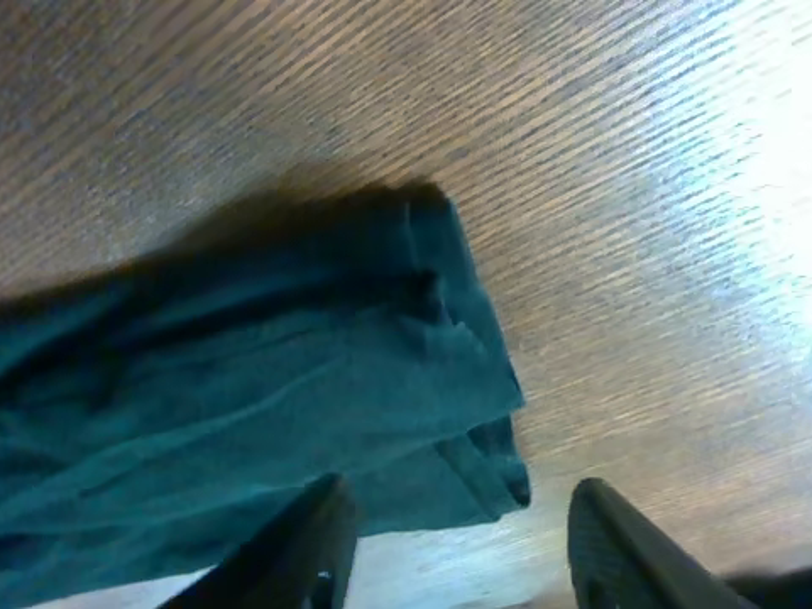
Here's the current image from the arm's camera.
Question: Estimate how far the cloth at (146, 400) sits to the left or right of the gripper tips. Report lengths in cm. Just the number. Use signs: + is right.
Answer: -8.7

Question: The cloth at (146, 400): still ahead of the fingertips after they advance 2 centimetres in the direction they face?
Answer: yes

